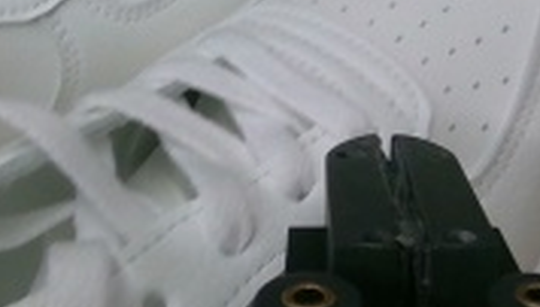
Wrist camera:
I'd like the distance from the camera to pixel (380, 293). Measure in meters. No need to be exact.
0.08 meters
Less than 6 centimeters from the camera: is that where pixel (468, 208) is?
No
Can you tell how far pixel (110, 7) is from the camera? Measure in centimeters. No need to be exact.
18 centimeters
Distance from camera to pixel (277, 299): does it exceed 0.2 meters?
No
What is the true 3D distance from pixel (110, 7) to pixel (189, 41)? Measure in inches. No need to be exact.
1 inch
